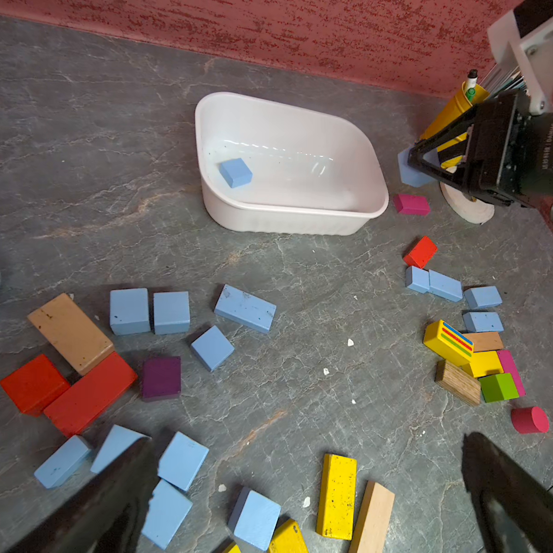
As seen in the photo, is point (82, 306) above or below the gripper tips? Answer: In the photo, point (82, 306) is above the gripper tips.
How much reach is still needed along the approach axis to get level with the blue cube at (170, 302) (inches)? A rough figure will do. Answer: Roughly 7 inches ahead of the tips.
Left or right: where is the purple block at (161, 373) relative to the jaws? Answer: Should be left.
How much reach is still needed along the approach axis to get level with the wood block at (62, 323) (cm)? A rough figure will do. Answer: The wood block at (62, 323) is 14 centimeters ahead.
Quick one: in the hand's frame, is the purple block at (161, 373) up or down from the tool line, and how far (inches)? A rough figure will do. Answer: The gripper should go 4 inches down.
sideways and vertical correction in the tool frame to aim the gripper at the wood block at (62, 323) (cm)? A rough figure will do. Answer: You'd move 20 centimeters left and 6 centimeters down.
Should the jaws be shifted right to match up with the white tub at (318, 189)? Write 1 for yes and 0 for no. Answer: 1
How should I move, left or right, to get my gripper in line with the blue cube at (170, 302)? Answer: left
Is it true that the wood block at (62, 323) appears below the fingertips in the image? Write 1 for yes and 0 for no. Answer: 0.
